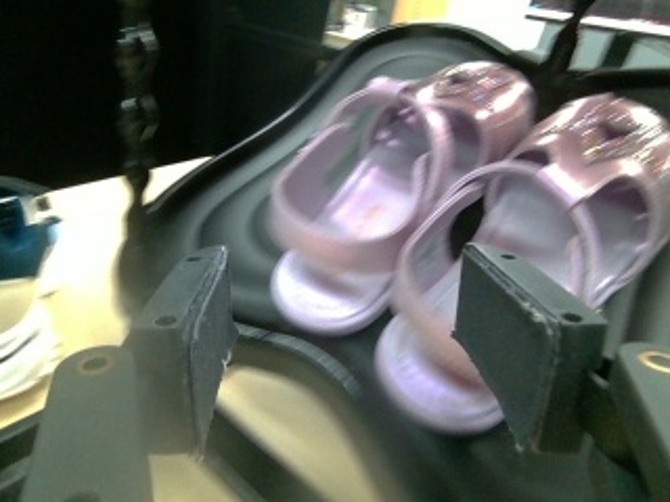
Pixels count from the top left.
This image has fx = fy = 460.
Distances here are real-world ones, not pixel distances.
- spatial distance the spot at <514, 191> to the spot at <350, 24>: 1.911 metres
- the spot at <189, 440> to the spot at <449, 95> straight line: 0.191 metres
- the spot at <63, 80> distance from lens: 1.038 metres
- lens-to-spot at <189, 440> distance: 0.072 metres
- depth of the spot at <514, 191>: 0.198 metres
